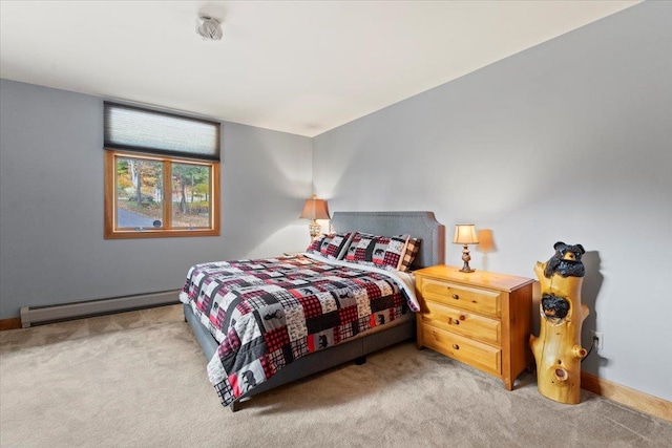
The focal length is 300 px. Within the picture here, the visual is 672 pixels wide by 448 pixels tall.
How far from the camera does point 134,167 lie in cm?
384

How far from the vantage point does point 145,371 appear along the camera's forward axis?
90.0 inches

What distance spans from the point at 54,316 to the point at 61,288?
0.30 m

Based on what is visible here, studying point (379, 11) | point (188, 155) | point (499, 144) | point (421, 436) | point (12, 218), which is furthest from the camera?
point (188, 155)

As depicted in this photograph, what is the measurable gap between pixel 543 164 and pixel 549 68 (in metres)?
0.72

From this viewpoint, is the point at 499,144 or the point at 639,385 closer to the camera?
the point at 639,385

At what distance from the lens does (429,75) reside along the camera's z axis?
114 inches

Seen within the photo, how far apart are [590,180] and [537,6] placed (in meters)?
1.20

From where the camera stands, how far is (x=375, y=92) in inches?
131

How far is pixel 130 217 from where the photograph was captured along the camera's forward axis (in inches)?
150

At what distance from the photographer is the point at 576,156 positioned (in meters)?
2.17

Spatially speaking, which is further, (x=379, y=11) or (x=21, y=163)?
(x=21, y=163)

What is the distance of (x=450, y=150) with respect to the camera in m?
3.00

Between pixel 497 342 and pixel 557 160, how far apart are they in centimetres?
142

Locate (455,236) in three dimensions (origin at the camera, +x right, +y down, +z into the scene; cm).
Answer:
(102, 11, 260)

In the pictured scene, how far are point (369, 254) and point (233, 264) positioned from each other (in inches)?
56.5

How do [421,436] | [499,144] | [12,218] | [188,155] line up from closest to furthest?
[421,436], [499,144], [12,218], [188,155]

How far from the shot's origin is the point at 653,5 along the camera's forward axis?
1847 mm

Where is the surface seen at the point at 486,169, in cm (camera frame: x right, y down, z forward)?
(134, -49, 271)

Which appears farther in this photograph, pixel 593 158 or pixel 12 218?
pixel 12 218

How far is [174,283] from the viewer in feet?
13.2

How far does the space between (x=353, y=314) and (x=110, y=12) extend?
2.69 meters

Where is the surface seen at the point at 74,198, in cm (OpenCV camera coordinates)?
(-295, -28, 341)
